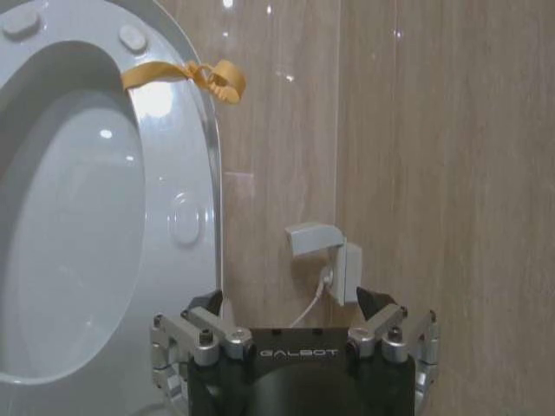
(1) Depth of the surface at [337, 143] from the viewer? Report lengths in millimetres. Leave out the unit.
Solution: 736
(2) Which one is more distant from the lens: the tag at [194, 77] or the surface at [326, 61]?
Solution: surface at [326, 61]
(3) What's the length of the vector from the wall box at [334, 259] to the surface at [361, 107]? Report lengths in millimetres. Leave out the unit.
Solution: 263
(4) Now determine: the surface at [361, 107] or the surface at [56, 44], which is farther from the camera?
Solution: surface at [361, 107]
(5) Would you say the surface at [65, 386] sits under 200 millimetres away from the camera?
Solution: No
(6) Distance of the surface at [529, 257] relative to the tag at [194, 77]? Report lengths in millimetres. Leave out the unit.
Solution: 385
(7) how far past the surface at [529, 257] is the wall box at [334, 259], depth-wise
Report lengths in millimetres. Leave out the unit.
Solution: 278
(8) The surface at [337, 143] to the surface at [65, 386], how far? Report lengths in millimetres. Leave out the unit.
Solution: 642
